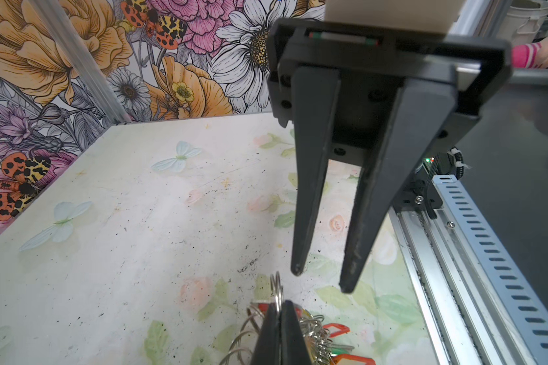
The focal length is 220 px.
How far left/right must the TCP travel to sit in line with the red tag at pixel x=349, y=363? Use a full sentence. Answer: Measured sideways from the fingers, the position of the red tag at pixel x=349, y=363 is 7.3 centimeters to the right.
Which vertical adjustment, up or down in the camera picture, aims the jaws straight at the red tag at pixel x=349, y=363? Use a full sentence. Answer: Seen from the hand camera, aiming at the red tag at pixel x=349, y=363 calls for a shift down.
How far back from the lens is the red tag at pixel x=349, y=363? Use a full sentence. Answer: From the lens, the red tag at pixel x=349, y=363 is about 23.0 centimeters away.
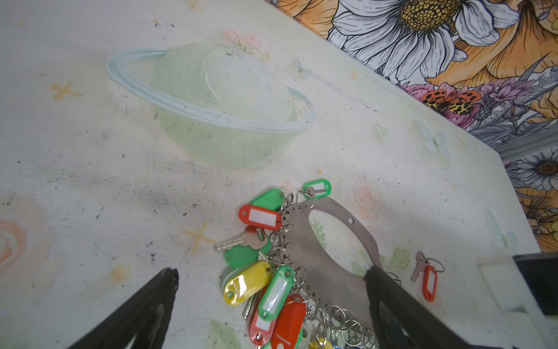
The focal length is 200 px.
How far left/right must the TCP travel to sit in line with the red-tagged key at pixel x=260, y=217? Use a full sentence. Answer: Measured sideways from the fingers, the position of the red-tagged key at pixel x=260, y=217 is 1.0 centimeters to the left.
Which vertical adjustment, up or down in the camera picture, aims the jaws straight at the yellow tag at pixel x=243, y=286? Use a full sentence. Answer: Seen from the hand camera, aiming at the yellow tag at pixel x=243, y=286 calls for a shift down.
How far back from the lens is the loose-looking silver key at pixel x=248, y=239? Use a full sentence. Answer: From the lens, the loose-looking silver key at pixel x=248, y=239 is about 20.5 centimeters away.
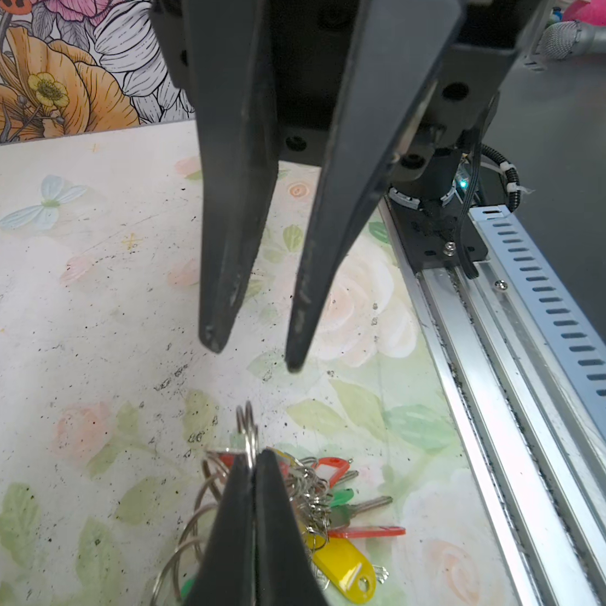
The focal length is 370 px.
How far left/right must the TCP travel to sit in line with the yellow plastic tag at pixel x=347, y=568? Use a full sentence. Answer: Measured sideways from the fingers, the position of the yellow plastic tag at pixel x=347, y=568 is 5.5 centimeters to the right.
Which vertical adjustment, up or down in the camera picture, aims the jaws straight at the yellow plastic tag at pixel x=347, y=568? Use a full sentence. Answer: Seen from the hand camera, aiming at the yellow plastic tag at pixel x=347, y=568 calls for a shift down.
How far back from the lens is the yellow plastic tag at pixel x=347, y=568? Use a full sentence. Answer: From the lens, the yellow plastic tag at pixel x=347, y=568 is about 21.6 centimeters away.
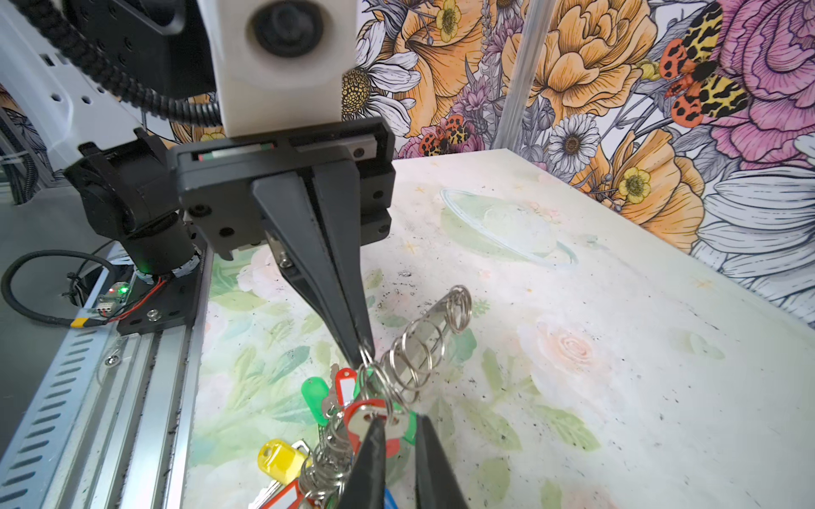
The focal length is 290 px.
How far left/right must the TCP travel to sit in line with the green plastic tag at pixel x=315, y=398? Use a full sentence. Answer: Measured sideways from the fingers, the position of the green plastic tag at pixel x=315, y=398 is 7.2 centimeters to the left.
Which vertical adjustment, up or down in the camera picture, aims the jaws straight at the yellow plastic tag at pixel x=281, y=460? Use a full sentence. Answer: Seen from the hand camera, aiming at the yellow plastic tag at pixel x=281, y=460 calls for a shift down.
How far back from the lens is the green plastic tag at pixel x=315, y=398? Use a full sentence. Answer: From the lens, the green plastic tag at pixel x=315, y=398 is about 25.3 centimeters away.
